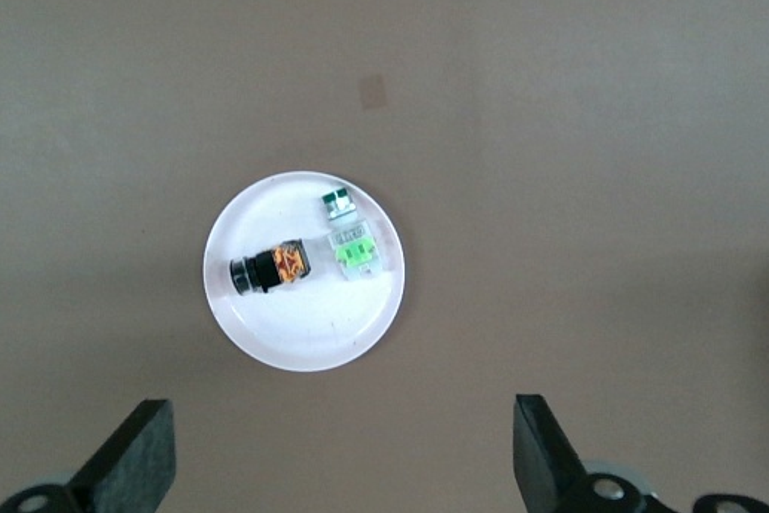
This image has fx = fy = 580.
Tell me if the tool tip is pointed at the switch at column 277, row 266 with no more than 1.7 inches of miss. (Y/N) Answer: N
How far laterally do the gripper fingers have to travel to be aligned with the plate at column 307, row 347? Answer in a sentence. Answer: It comes to 2.5 inches to the left.
How much farther forward along the gripper's pointing direction is the plate at column 307, row 347 than the fingertips? Tell me briefly. Answer: Still 14.7 inches.
How far forward along the approach axis does the switch at column 277, row 266 sit relative to the gripper's fingertips? Tell me briefly. Answer: The switch at column 277, row 266: 13.7 inches.
